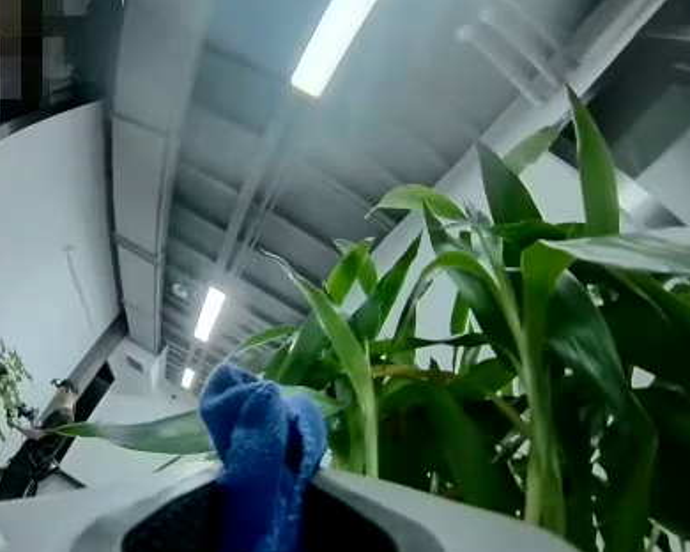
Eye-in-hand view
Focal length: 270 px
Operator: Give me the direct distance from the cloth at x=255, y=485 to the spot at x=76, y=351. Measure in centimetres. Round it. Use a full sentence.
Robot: Taking depth into account, the cloth at x=255, y=485 and the spot at x=76, y=351 are 439 centimetres apart.
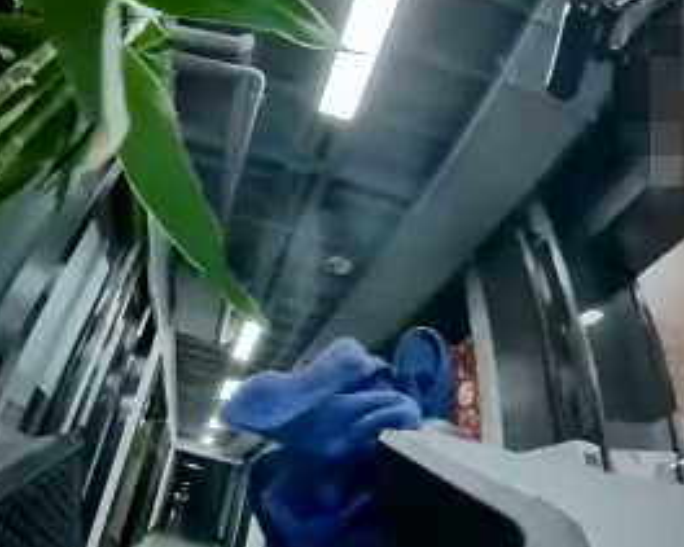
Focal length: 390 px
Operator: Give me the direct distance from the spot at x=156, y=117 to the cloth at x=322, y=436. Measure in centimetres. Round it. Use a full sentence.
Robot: Taking depth into account, the spot at x=156, y=117 and the cloth at x=322, y=436 are 17 centimetres apart.
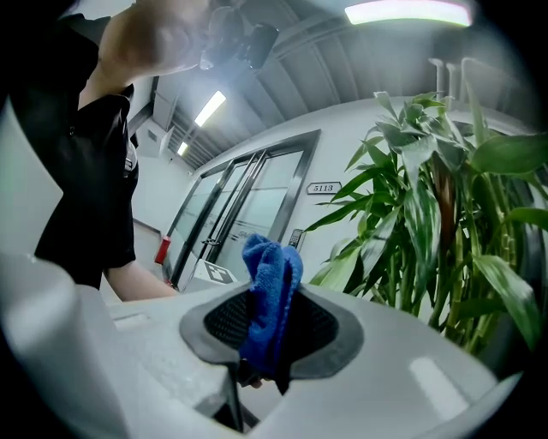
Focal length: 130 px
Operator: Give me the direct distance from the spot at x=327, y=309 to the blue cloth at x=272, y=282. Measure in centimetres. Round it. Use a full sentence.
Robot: Taking depth into account, the spot at x=327, y=309 and the blue cloth at x=272, y=282 are 4 centimetres apart.
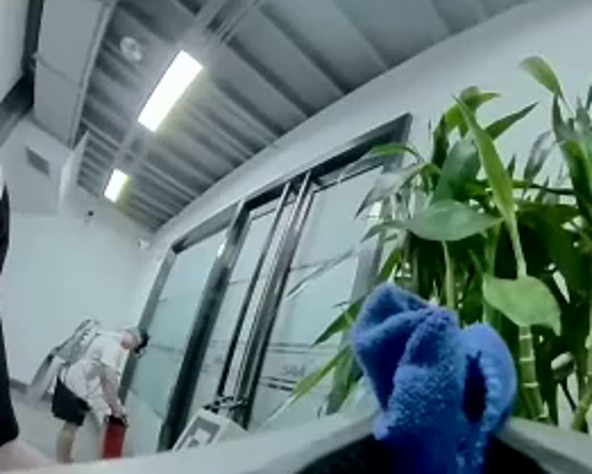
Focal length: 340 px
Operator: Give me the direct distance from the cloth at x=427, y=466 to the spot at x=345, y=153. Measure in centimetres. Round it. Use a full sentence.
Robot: Taking depth into account, the cloth at x=427, y=466 and the spot at x=345, y=153 are 199 centimetres apart.
